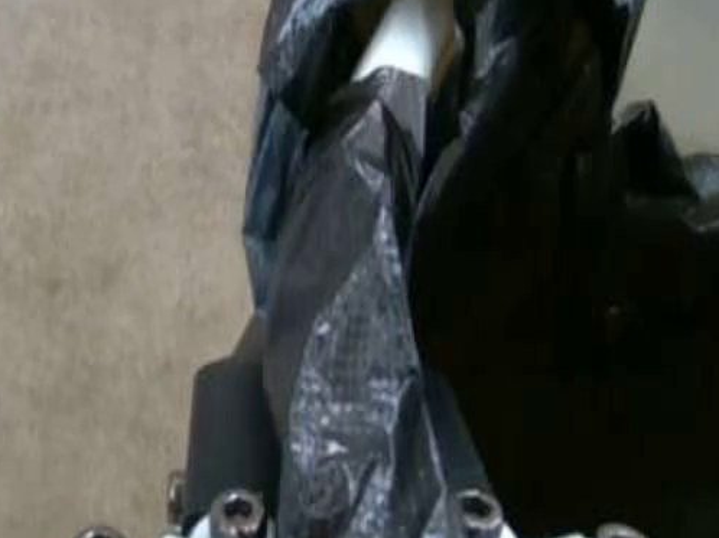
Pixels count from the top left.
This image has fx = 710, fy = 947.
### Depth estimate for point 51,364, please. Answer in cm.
About 57 centimetres.

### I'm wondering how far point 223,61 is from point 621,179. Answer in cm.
About 76 centimetres.

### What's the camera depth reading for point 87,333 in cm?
About 60 centimetres.

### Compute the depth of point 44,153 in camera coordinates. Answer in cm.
About 70 centimetres.

